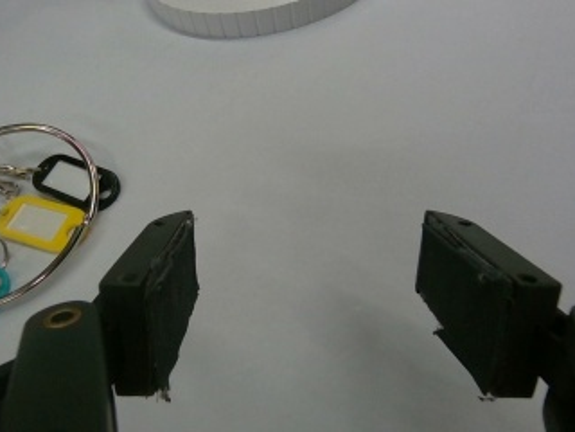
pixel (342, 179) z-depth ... 17 cm
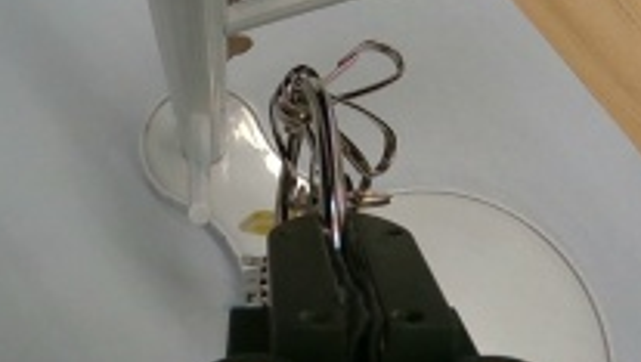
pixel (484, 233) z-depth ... 31 cm
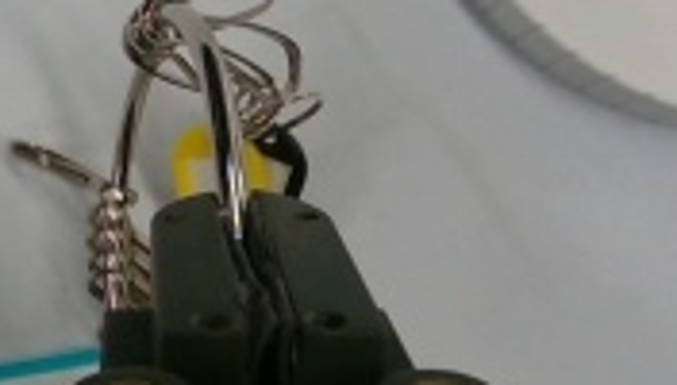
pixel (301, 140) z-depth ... 21 cm
